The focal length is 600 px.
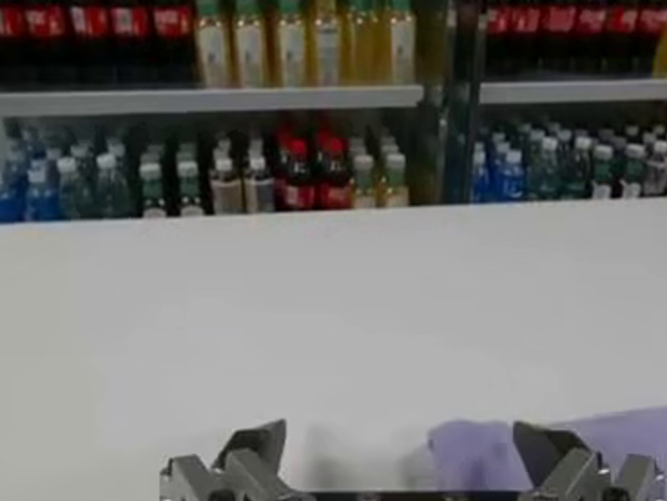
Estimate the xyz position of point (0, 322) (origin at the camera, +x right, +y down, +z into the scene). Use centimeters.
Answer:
(-17.4, 3.8, 31.9)

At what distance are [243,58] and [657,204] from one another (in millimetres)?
878

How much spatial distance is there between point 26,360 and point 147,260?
107 millimetres

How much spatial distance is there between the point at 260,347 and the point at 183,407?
5.2 cm

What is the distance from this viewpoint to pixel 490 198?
1341mm

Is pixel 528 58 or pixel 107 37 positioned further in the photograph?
pixel 528 58

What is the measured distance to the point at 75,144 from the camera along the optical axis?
1.329m

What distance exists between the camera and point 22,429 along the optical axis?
0.249 m

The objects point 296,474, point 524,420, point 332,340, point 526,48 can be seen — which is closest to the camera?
point 296,474

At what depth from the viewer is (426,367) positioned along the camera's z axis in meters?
0.288

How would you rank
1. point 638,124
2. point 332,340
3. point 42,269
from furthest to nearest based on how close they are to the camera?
1. point 638,124
2. point 42,269
3. point 332,340

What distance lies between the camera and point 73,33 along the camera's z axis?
111.7cm

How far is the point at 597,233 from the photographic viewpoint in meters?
0.422

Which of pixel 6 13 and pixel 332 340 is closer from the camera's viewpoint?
pixel 332 340

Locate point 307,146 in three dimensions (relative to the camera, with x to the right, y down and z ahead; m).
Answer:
(-0.055, -0.220, 1.305)

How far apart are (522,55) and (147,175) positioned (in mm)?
804

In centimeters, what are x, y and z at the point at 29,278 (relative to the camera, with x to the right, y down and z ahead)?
(-17.9, 1.7, 36.0)

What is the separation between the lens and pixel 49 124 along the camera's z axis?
139.1 centimetres

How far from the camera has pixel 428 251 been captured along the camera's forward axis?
39.6 cm

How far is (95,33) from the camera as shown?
1117mm

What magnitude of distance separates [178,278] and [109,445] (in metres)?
0.135

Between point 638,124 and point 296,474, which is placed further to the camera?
point 638,124

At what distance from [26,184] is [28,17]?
1.028 feet
